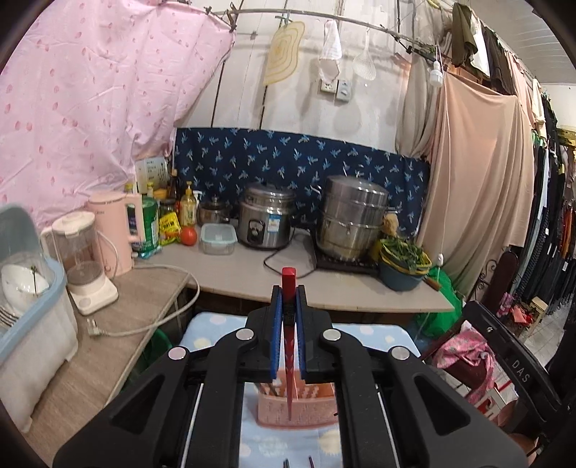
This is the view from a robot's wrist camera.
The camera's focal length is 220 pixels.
The z-distance from the camera to pixel column 333, row 69 is 78.9 centimetres.
The z-distance from the camera to pixel column 362, row 55 is 79.4 centimetres.
The z-distance from the camera to pixel column 420, row 201 is 105.8 centimetres.
The z-distance from the camera to pixel column 244, row 108 is 107.6 centimetres.
The z-distance from the camera to pixel column 387, row 152 is 105.5 centimetres.
The z-distance from the camera to pixel column 390, row 230 is 94.2 centimetres.
The distance from the camera to pixel column 299, row 92 is 104.8 centimetres.
Measured in 3D, the distance from pixel column 244, row 108 to pixel column 333, row 69 is 53.2 centimetres.
